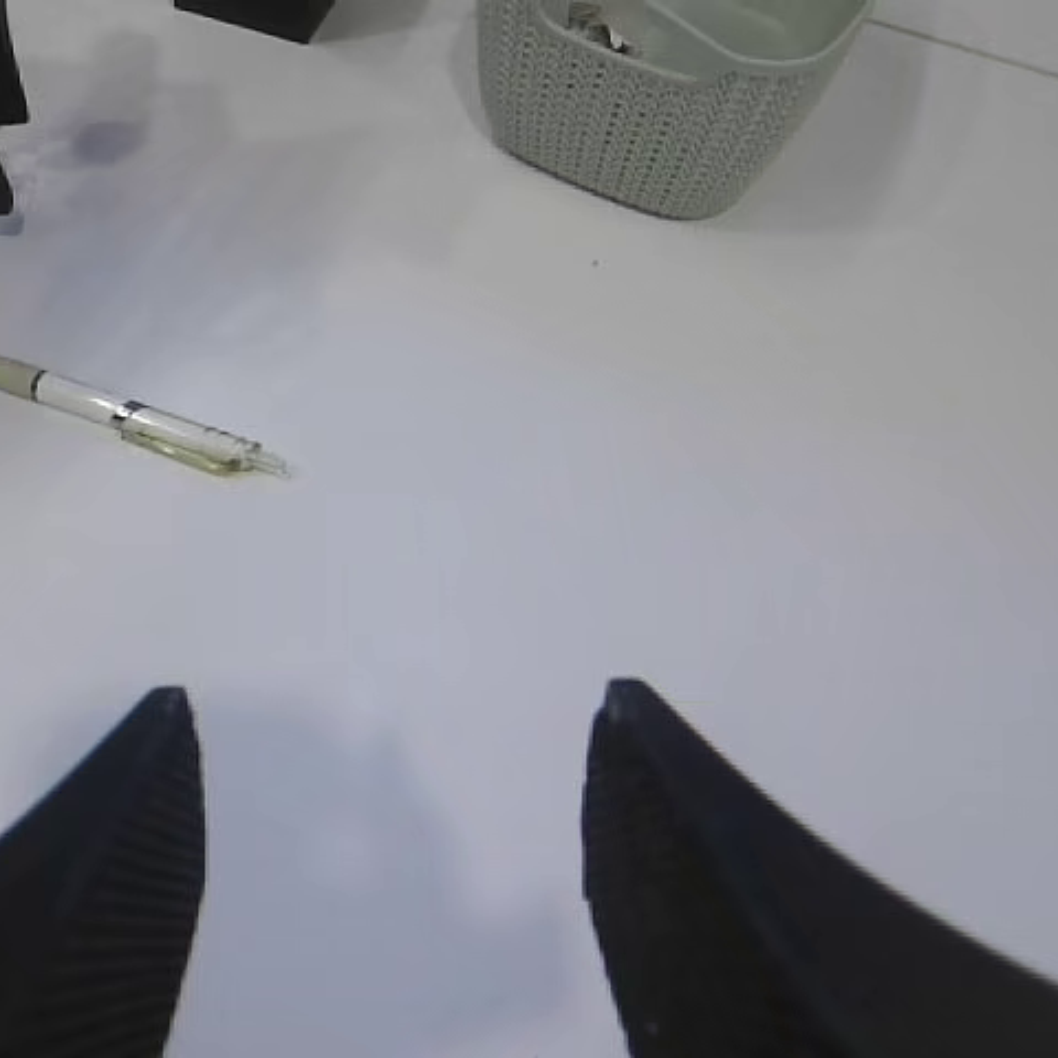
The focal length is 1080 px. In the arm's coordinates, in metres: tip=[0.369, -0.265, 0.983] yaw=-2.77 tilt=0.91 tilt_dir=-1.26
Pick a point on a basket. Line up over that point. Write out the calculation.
Basket: pixel (668, 131)
Spot straight below the gripper: (315, 923)
Error right in the image ≈ 0.136 m
Error up in the image ≈ 0.295 m
Image right, in the arm's axes = (cos(yaw), sin(yaw)) = (cos(-2.77), sin(-2.77)) = (-0.932, -0.363)
Image up, in the arm's axes = (-sin(yaw), cos(yaw)) = (0.363, -0.932)
Move = error right × image right + error up × image up = 0.136 × (-0.932, -0.363) + 0.295 × (0.363, -0.932) = (-0.020, -0.324) m
Goal = tip + move = (0.369, -0.265) + (-0.020, -0.324) = (0.349, -0.589) m
Length of the move = √((-0.020)² + (-0.324)²) = 0.325 m
Lined up already (within 0.02 m)? 0.325 ≥ 0.02, so no
